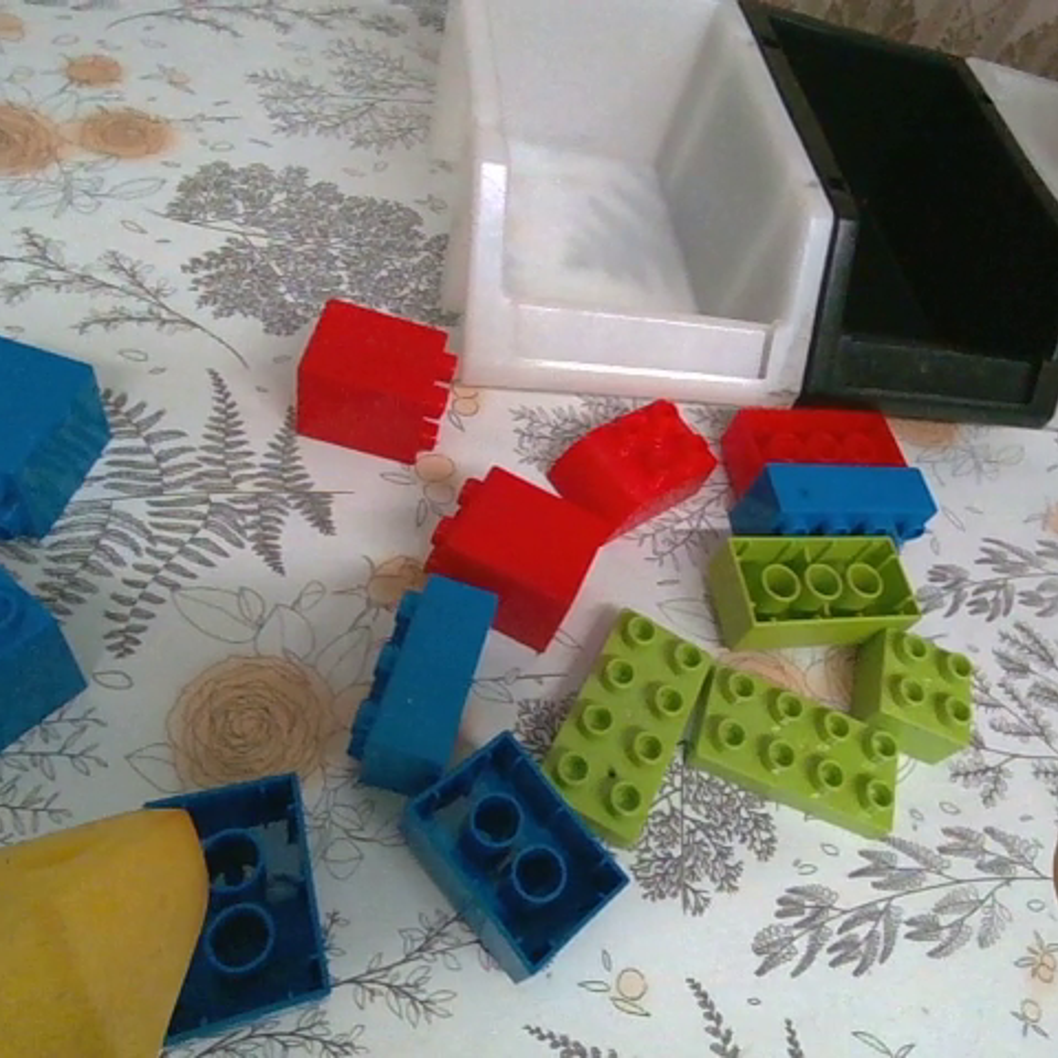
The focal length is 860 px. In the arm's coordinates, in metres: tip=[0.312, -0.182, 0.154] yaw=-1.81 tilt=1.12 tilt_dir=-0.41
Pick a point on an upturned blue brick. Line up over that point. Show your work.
Upturned blue brick: pixel (512, 849)
Where the gripper would land: (439, 1012)
Error right in the picture ≈ 0.012 m
Error up in the picture ≈ 0.034 m
Picture right, in the arm's axes = (cos(yaw), sin(yaw)) = (cos(-1.81), sin(-1.81)) = (-0.237, -0.972)
Picture up, in the arm's axes = (-sin(yaw), cos(yaw)) = (0.972, -0.237)
Move = error right × picture right + error up × picture up = 0.012 × (-0.237, -0.972) + 0.034 × (0.972, -0.237) = (0.030, -0.020) m
New position = tip + move = (0.312, -0.182) + (0.030, -0.020) = (0.342, -0.202) m
Length of the move = √(0.030² + (-0.020)²) = 0.036 m
Lined up before moving (within 0.02 m)? 0.036 ≥ 0.02, so no
